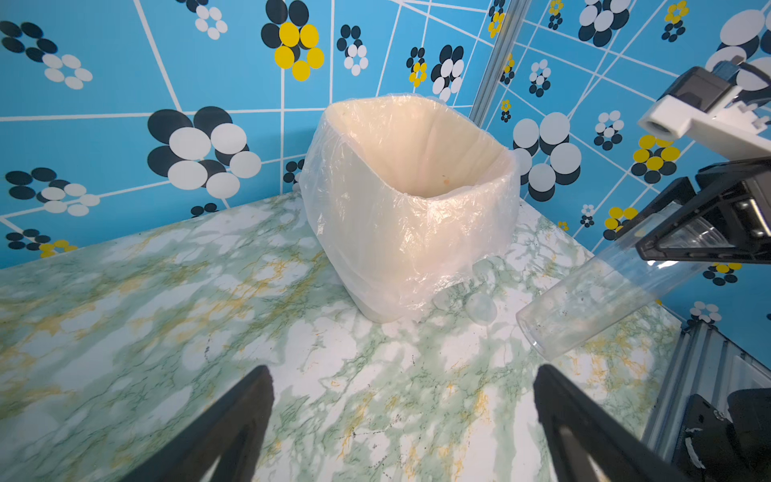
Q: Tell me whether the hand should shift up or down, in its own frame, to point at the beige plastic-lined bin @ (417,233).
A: Shift down.
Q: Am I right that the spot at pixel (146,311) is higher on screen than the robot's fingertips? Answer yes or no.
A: Yes.
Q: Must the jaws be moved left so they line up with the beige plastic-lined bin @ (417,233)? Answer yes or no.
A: no
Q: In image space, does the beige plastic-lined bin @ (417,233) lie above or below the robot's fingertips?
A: The beige plastic-lined bin @ (417,233) appears above the robot's fingertips in the image.
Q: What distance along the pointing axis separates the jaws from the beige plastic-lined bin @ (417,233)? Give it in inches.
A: 6.3 in from the fingertips.
